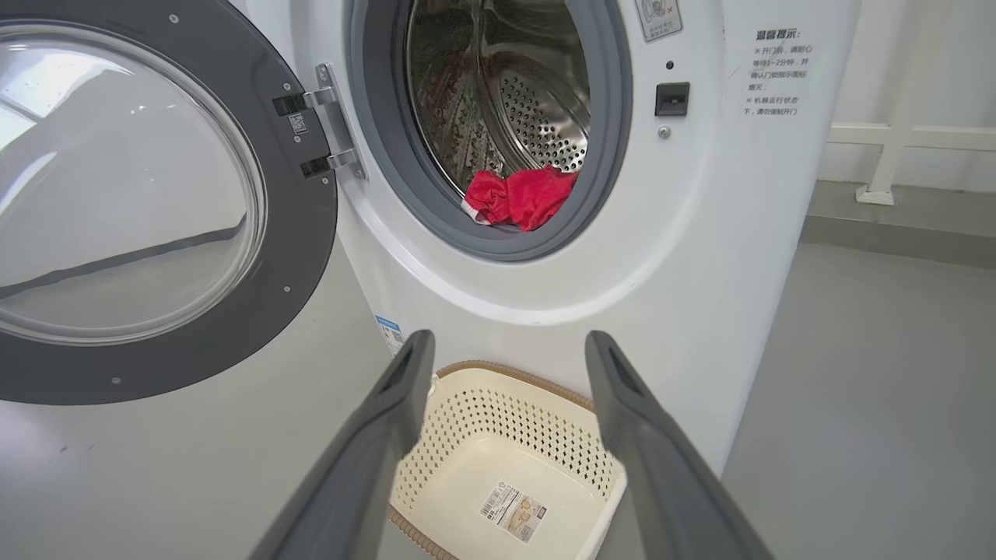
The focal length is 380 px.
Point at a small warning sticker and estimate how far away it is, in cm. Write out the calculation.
Position in the image: (513, 510)
Opposite edges: (489, 495), (538, 526)
Span in the image = sqrt((538 - 489)^2 + (526 - 495)^2) = 58 px
Actual span ≈ 8.0 cm
Depth = focal length * actual span / span in the image = 380 * 8.0 / 58 = 52.4 cm
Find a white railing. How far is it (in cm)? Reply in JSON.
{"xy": [897, 134], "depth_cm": 84.9}
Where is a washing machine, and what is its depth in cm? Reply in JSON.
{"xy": [250, 141], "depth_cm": 41.5}
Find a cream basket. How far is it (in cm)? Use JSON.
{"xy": [510, 428], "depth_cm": 60.1}
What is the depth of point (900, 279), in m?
0.790
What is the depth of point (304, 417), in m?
0.742
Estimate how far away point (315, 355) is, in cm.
90.0
